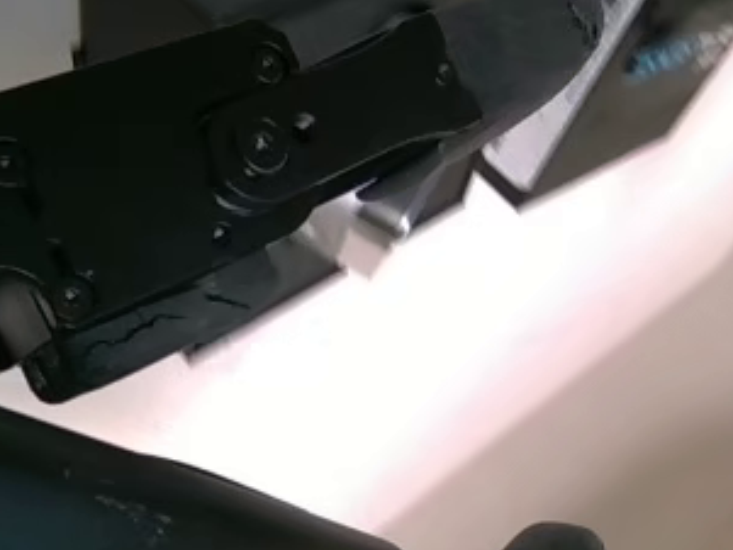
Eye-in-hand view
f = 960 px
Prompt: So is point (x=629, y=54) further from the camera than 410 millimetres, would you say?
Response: No

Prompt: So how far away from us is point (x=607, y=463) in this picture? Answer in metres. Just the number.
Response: 1.045

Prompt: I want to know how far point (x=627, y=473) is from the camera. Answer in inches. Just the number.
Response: 41.0

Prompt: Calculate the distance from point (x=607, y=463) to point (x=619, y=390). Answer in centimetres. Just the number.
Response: 9.4

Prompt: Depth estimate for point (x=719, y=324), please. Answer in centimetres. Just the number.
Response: 115.2

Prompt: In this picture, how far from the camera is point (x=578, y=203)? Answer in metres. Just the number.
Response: 0.465

